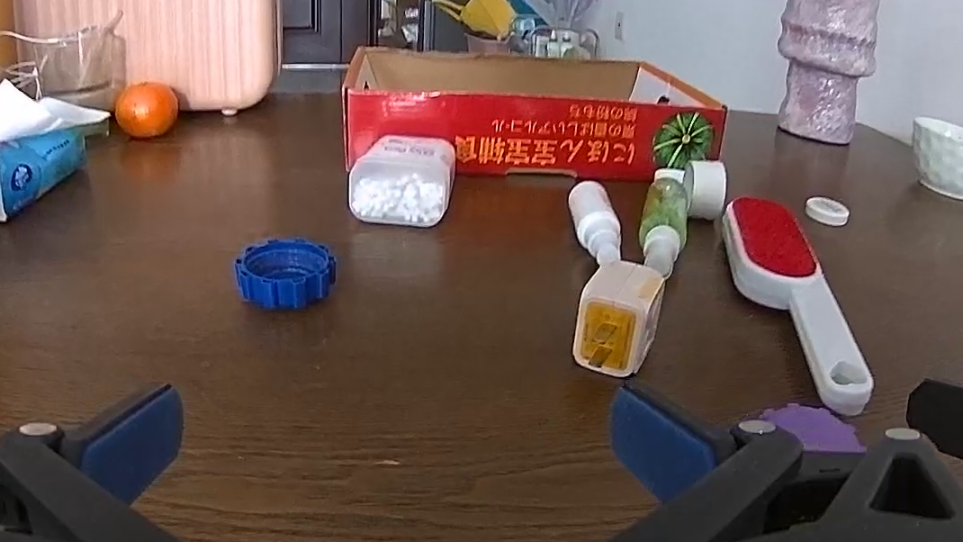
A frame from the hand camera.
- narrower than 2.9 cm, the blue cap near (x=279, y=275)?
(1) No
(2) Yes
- 1
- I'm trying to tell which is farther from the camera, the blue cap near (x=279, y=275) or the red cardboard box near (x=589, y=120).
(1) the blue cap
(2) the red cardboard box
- 2
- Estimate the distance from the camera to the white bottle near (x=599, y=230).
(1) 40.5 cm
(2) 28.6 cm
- 1
